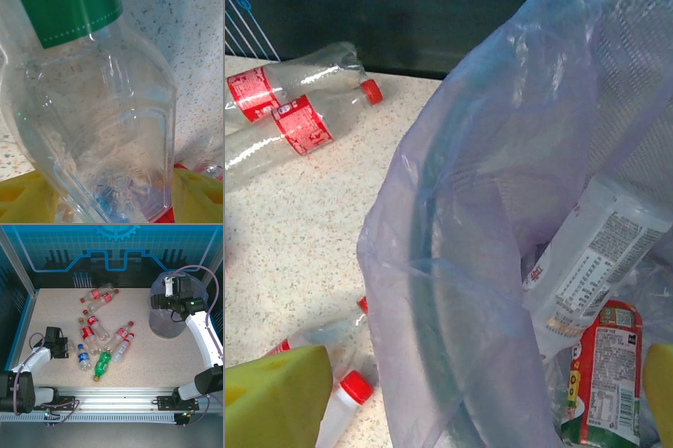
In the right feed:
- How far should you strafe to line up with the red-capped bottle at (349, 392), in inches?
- left 4.9 inches
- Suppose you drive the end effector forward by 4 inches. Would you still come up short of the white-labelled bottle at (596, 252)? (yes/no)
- yes
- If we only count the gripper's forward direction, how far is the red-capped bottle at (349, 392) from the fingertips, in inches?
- about 6.5 inches
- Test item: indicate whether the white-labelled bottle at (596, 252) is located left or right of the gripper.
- right
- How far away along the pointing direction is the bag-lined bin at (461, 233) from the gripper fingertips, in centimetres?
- about 4.5 centimetres
